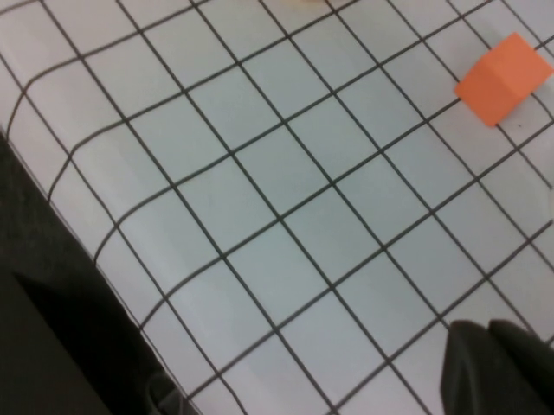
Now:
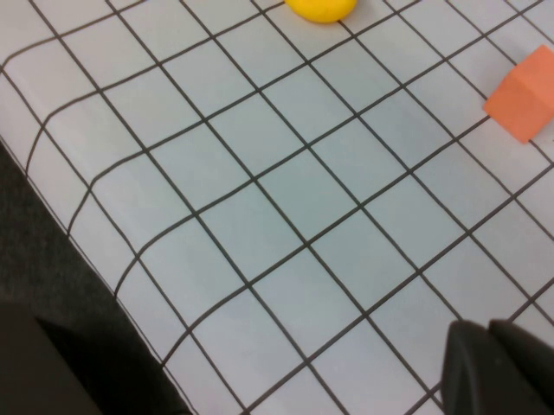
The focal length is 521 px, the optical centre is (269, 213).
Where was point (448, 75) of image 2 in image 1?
[424, 56]
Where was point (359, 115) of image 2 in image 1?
[336, 93]
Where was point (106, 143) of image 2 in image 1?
[87, 113]
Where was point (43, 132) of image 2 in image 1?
[24, 97]
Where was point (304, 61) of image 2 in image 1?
[284, 35]
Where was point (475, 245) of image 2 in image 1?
[438, 223]
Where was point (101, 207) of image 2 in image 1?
[81, 175]
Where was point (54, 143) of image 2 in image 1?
[35, 109]
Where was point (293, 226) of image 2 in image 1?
[268, 200]
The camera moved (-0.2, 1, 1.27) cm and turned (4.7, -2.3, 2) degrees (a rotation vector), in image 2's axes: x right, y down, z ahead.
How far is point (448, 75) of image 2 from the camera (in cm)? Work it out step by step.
Same point in image 1: (424, 56)
Lens distortion: small
Corrected for the turn = (424, 56) rotated by (-4.7, 2.3, -2) degrees = (439, 94)
Parallax in y = 94 - 75 = 19 px
Pixels from centre = 94 - 213 = -119 px
Depth = (focal length * move down - pixels from centre * move ahead) / parallax = (521 * 1 - (-119) * 1.27) / 19 = (521 - (-151.13)) / 19 = 672.13 / 19 = 35.4 cm
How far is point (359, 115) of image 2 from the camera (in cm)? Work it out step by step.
Same point in image 1: (336, 93)
Lens distortion: small
Corrected for the turn = (336, 93) rotated by (-4.7, 2.3, -2) degrees = (353, 134)
Parallax in y = 134 - 115 = 19 px
Pixels from centre = 134 - 213 = -79 px
Depth = (focal length * move down - pixels from centre * move ahead) / parallax = (521 * 1 - (-79) * 1.27) / 19 = (521 - (-100.33)) / 19 = 621.33 / 19 = 32.7 cm
